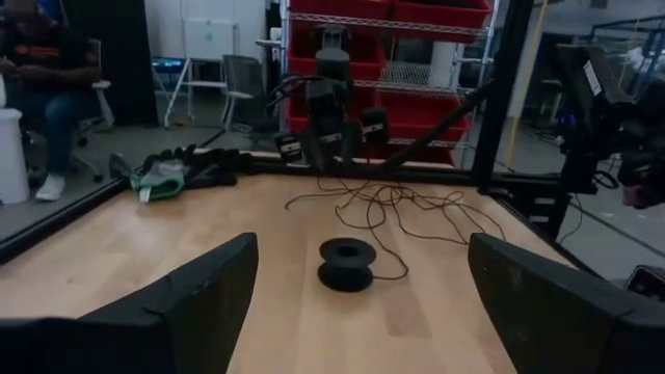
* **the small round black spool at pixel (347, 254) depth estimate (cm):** 41.4
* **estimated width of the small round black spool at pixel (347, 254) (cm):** 5.1
